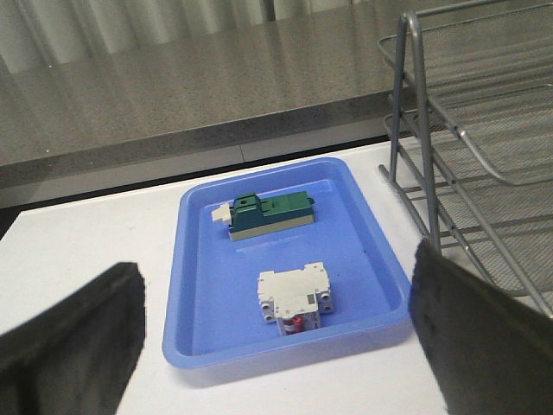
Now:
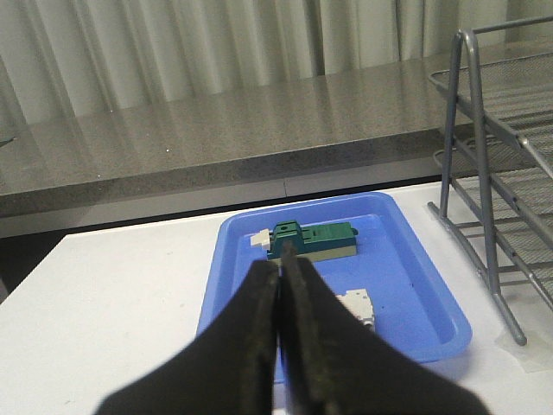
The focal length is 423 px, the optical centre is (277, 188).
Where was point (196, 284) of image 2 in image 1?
[162, 261]
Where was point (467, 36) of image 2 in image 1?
[411, 21]
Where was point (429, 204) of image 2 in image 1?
[380, 166]
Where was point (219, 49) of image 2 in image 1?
out of view
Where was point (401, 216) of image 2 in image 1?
[354, 183]
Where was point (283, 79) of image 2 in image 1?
[233, 27]
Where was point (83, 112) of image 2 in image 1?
[18, 69]
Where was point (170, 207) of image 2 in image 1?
[127, 178]
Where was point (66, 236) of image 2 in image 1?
[21, 213]
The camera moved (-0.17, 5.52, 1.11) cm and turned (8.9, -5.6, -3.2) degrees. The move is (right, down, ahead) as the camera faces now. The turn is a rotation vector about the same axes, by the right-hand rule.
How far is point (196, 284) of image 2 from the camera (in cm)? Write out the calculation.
Same point in image 1: (162, 261)
Lens distortion: small
Without the rotation = (162, 261) rotated by (-8.9, 5.6, 3.2) degrees = (196, 323)
Parallax in y = 323 − 284 = 39 px
Pixels from centre = 323 − 188 = 135 px
Depth = (focal length × move down − pixels from centre × move ahead) / parallax = (423 × 5.52 − 135 × 1.11) / 39 = (2334.96 − 149.85) / 39 = 2185.11 / 39 = 56.0 cm
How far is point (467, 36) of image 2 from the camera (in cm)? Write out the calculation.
Same point in image 1: (411, 21)
Lens distortion: small
Without the rotation = (411, 21) rotated by (-8.9, 5.6, 3.2) degrees = (458, 97)
Parallax in y = 97 − 36 = 61 px
Pixels from centre = 97 − 188 = -91 px
Depth = (focal length × move down − pixels from centre × move ahead) / parallax = (423 × 5.52 − (-91) × 1.11) / 61 = (2334.96 − (-101.01)) / 61 = 2435.97 / 61 = 39.9 cm
